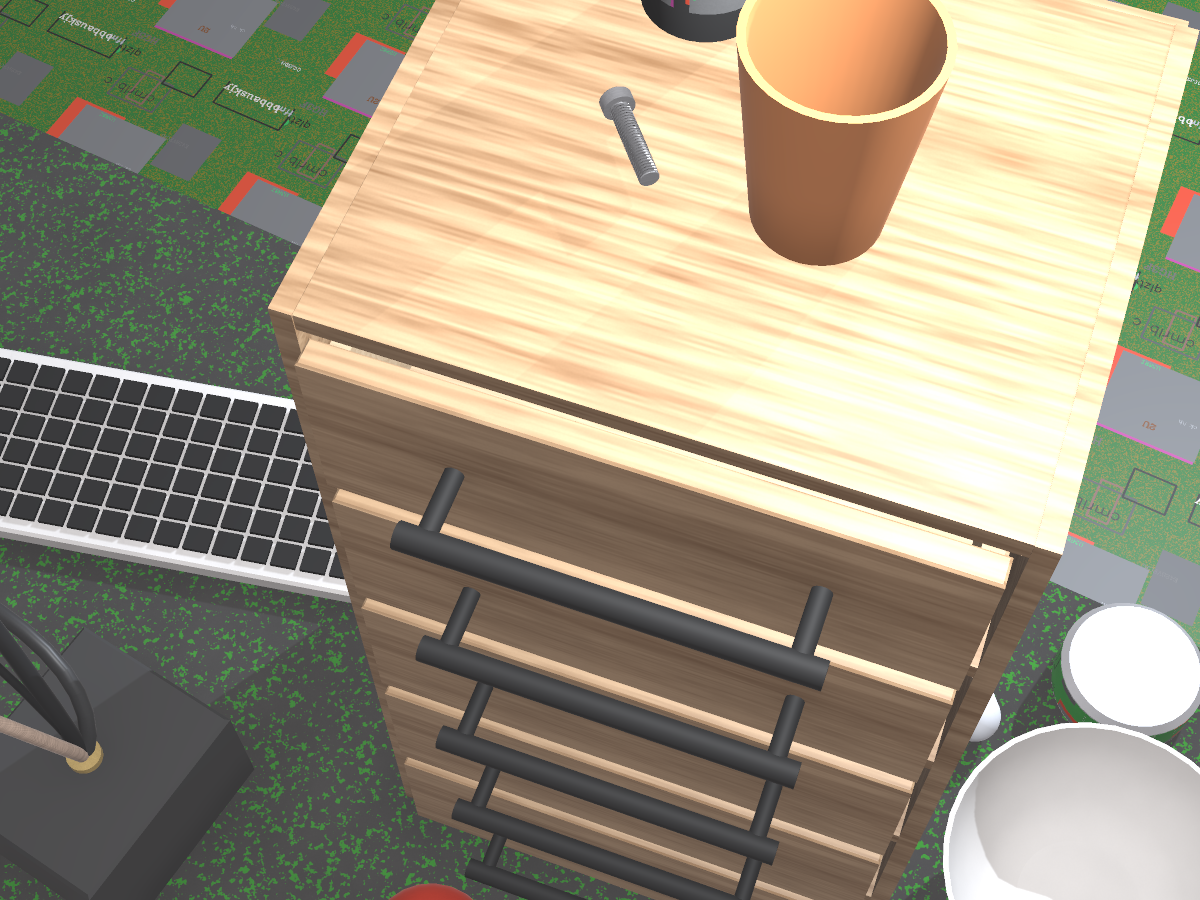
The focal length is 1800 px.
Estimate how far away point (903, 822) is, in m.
0.838
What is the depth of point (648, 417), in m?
0.600
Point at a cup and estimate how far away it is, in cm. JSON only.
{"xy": [826, 159], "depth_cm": 56.8}
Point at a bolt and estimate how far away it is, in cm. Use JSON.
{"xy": [629, 132], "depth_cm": 64.7}
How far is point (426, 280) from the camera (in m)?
0.627
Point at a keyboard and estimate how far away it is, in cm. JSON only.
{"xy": [162, 475], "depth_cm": 115.2}
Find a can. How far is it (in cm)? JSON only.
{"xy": [1128, 671], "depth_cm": 106.5}
